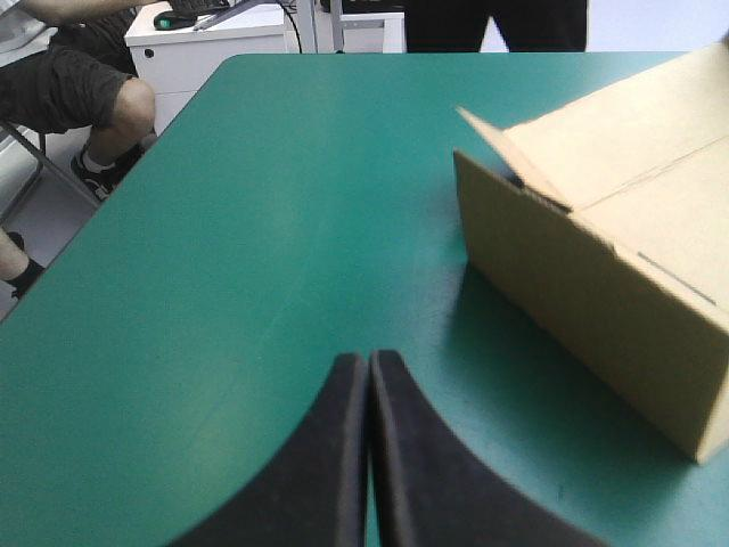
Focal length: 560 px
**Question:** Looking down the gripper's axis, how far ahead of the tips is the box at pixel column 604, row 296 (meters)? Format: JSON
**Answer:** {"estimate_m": 0.153}

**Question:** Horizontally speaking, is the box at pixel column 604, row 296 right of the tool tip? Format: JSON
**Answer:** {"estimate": true}

